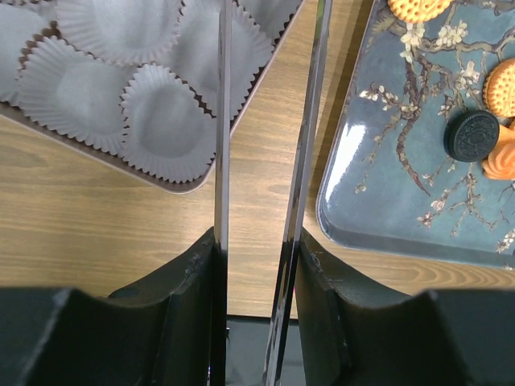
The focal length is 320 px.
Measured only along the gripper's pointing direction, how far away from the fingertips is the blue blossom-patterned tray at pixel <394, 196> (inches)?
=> 4.1 in
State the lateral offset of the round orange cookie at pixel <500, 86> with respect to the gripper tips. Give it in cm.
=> right 20.3 cm
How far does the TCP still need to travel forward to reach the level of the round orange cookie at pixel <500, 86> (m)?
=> 0.154 m
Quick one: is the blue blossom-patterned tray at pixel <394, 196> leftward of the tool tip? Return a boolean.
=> false
